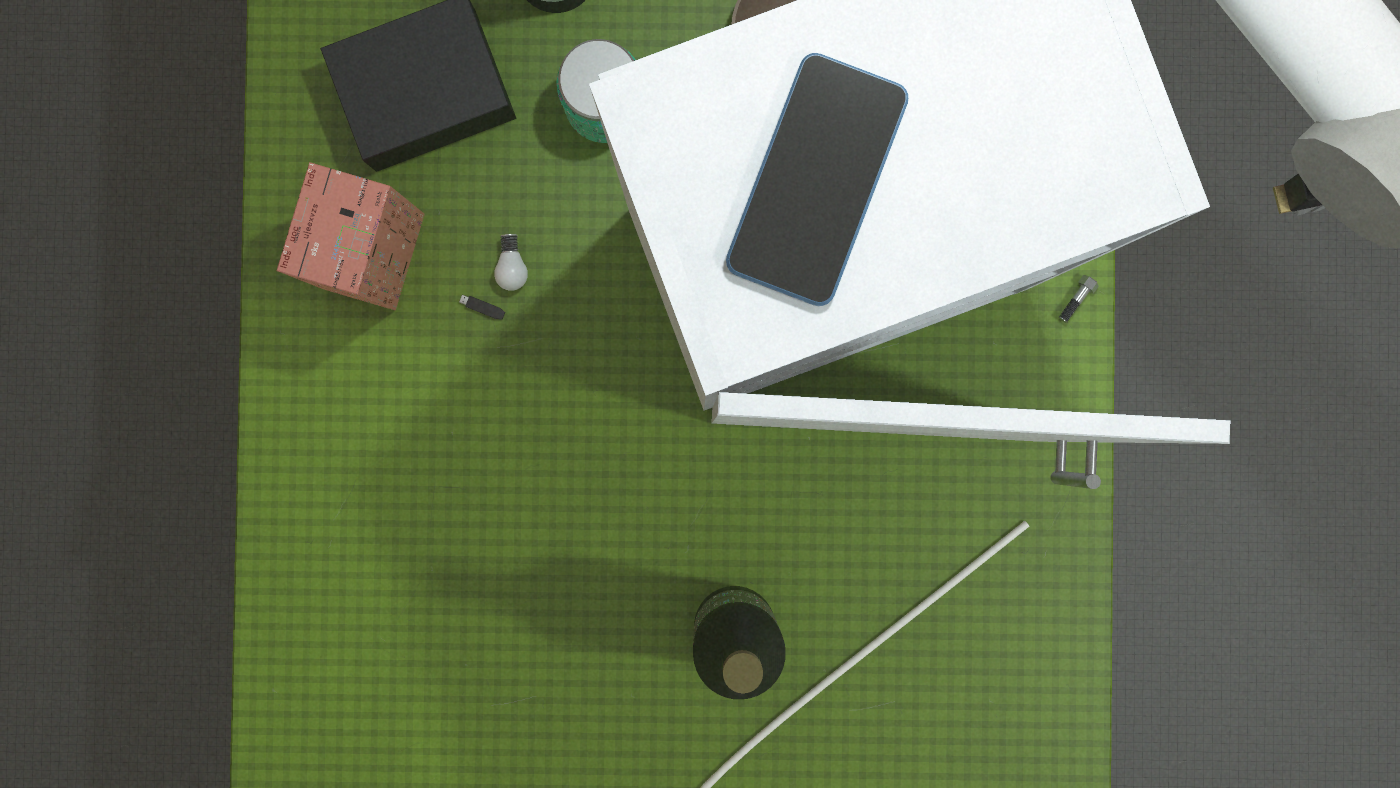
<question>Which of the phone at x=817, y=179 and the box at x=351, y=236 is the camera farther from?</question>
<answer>box</answer>
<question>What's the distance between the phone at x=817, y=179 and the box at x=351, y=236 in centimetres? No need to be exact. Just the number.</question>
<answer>53</answer>
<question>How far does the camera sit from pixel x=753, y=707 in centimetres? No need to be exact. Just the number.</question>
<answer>152</answer>
